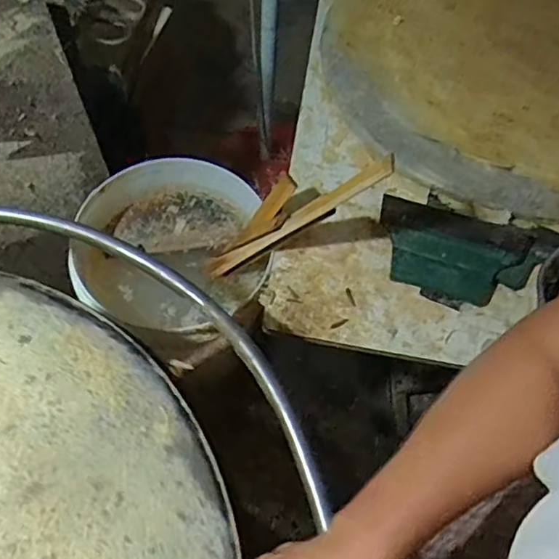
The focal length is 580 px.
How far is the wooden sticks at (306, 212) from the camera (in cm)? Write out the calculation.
Opposite edges: (210, 274), (394, 161)
Real size ≈ 28.6 cm
Apparent size = sqrt((394 - 210)^2 + (274 - 161)^2) = 216 px
Distance = focal length * real size / apparent size = 580 * 28.6 / 216 = 76.8 cm
